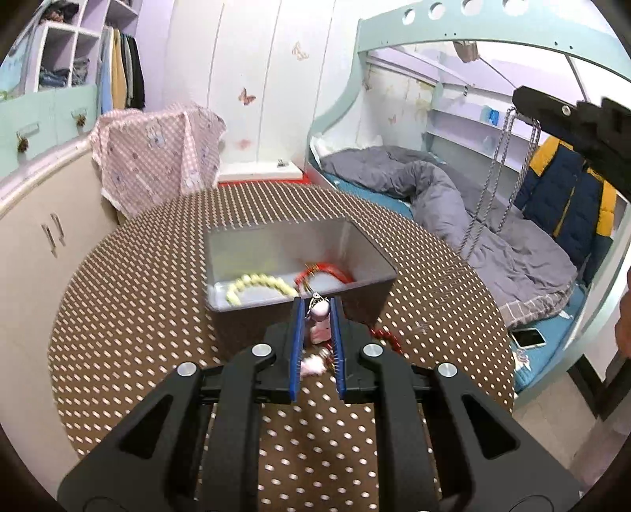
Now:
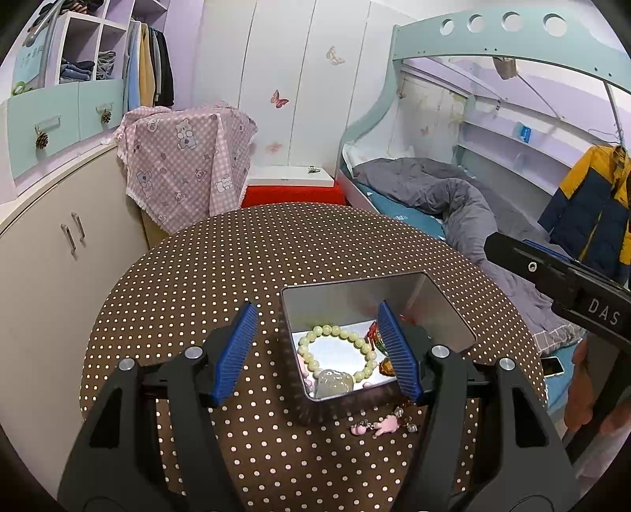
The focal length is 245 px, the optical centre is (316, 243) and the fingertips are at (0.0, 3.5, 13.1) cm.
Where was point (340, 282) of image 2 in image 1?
[265, 227]
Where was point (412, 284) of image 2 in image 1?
[339, 231]
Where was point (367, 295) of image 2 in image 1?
[295, 243]
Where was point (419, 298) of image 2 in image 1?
[348, 247]
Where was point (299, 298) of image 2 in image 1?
[223, 243]
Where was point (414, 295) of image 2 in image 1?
[342, 243]
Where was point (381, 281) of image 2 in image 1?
[305, 226]
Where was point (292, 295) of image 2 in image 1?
[218, 241]
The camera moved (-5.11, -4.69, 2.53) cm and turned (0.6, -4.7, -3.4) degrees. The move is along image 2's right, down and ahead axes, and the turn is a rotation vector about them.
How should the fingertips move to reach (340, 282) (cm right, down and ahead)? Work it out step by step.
In image 1: (265, 227)
Lens distortion: small
Corrected for the turn = (265, 227) rotated by (-0.6, 4.7, 3.4) degrees = (287, 227)
Shift in y = 227 - 282 = -55 px
Pixels from centre = 227 - 243 = -16 px
Depth = (focal length * move down - pixels from centre * move ahead) / shift = (245 * (-4.69) - (-16) * 2.53) / (-55) = (-1149.05 - (-40.48)) / (-55) = -1108.57 / (-55) = 20.2 cm
Right of the camera = (x - centre x) * depth / focal length = (340 - 316) * 20.2 / 245 = 2.0 cm
Down from the camera = (y - centre y) * depth / focal length = (282 - 243) * 20.2 / 245 = 3.2 cm
Offset = (right, down, depth) - fingertips = (2.0, 3.2, 20.2) - (0.0, 3.5, 13.1) = (2.0, -0.3, 7.1) cm
Would closing now pinch that exact spot? no
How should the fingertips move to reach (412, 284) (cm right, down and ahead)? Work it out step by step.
In image 1: (339, 231)
Lens distortion: too large to triangulate
Depth by eye ≈ 22.6 cm
Right of the camera ≈ 9.5 cm
Down from the camera ≈ 4.1 cm
Offset = (right, down, depth) - fingertips = (9.5, 4.1, 22.6) - (0.0, 3.5, 13.1) = (9.5, 0.6, 9.5) cm
Would closing now pinch that exact spot? no
